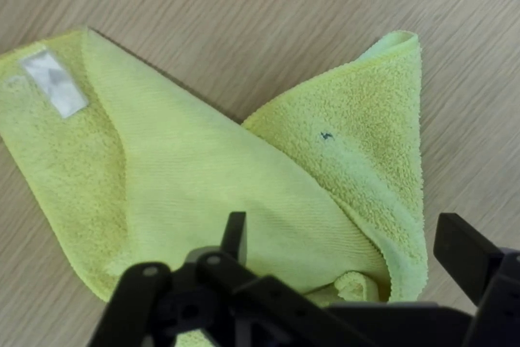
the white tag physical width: 18 mm
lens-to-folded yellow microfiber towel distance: 187 mm
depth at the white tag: 201 mm
